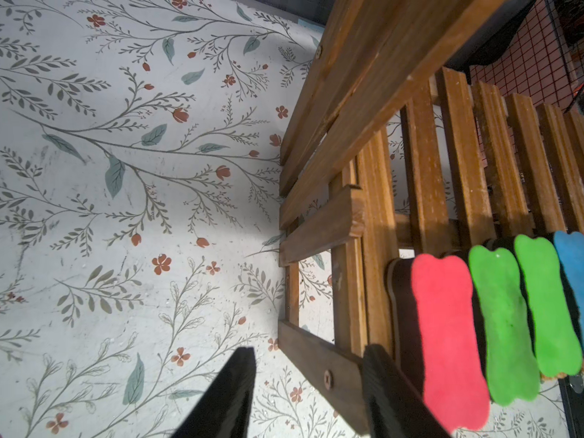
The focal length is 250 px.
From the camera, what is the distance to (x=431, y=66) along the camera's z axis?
72mm

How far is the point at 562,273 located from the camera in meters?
0.134

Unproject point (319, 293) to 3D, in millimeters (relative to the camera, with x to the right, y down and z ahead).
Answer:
(32, 77, 268)

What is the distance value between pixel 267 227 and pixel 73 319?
0.580ft

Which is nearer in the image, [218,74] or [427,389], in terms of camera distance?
[427,389]

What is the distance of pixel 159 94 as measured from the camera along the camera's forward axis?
27.4 centimetres

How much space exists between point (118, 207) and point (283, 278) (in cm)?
16.9

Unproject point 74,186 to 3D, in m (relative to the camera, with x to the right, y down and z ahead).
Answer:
(-0.195, -0.027, 0.233)

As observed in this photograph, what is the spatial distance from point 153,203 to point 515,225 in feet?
0.987

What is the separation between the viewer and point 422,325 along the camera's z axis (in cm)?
9.7

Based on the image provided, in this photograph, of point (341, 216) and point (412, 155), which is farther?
point (412, 155)

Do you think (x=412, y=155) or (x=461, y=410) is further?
(x=412, y=155)

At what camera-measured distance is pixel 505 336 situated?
0.106 metres

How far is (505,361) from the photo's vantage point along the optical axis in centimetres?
10.3

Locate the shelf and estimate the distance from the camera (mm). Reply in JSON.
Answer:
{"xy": [459, 159], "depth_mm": 160}

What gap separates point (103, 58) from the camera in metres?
0.267

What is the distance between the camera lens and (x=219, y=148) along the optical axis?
27.8cm

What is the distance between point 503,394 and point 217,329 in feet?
0.694
